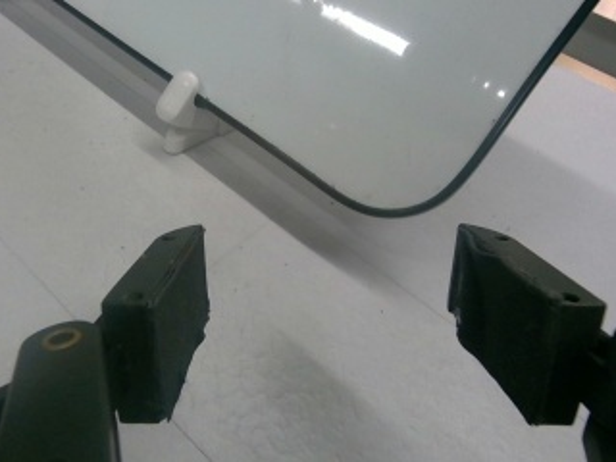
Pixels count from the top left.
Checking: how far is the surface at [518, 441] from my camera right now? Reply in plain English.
The picture puts the surface at [518, 441] at a depth of 14.0 cm.
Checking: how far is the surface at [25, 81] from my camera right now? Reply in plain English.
The picture puts the surface at [25, 81] at a depth of 19.8 cm.
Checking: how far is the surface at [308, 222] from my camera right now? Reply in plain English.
The picture puts the surface at [308, 222] at a depth of 18.1 cm.
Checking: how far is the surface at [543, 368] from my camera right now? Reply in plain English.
The picture puts the surface at [543, 368] at a depth of 7.2 cm.
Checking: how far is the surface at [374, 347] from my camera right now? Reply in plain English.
The picture puts the surface at [374, 347] at a depth of 15.0 cm.
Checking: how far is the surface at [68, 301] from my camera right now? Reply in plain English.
The picture puts the surface at [68, 301] at a depth of 13.5 cm.
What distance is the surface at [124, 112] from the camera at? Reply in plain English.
The z-distance from the camera to the surface at [124, 112] is 19.9 cm.
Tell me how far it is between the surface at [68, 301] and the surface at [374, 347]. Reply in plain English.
As the crow flies, the surface at [68, 301] to the surface at [374, 347] is 10.6 cm.
